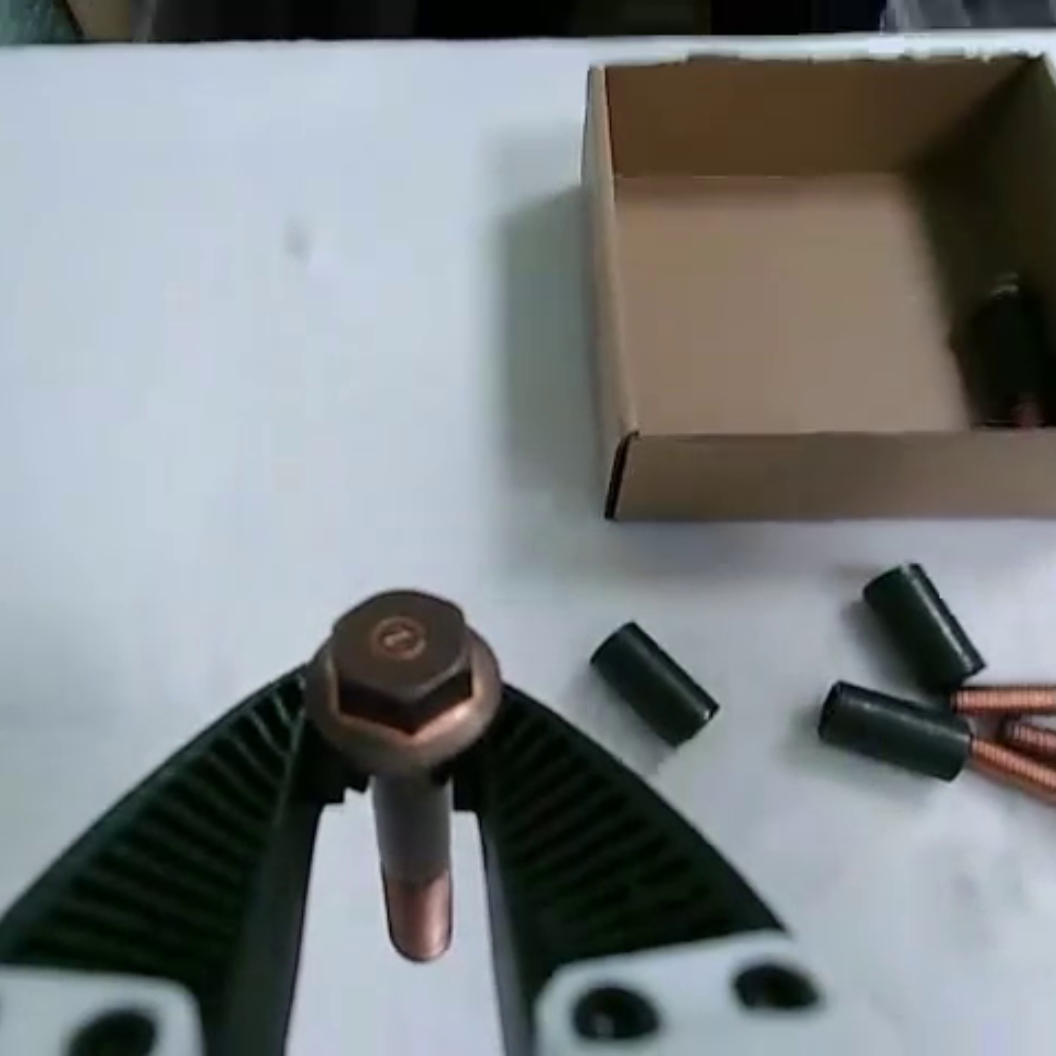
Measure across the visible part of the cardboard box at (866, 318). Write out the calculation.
True size ≈ 15.1 cm
Endpoints: (865, 61), (868, 516)
Size in the image = √((868 − 865)² + (516 − 61)²) = 455 px
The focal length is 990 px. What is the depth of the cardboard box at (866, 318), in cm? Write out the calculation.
Depth = focal length × true size / size in the image = 990 × 15.1 / 455 = 32.9 cm
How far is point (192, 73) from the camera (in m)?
0.427
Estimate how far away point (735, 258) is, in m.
0.356
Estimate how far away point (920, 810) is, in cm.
26.5
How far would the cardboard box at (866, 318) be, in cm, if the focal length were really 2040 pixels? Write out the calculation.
Depth = focal length × true size / size in the image = 2040 × 15.1 / 455 = 67.7 cm
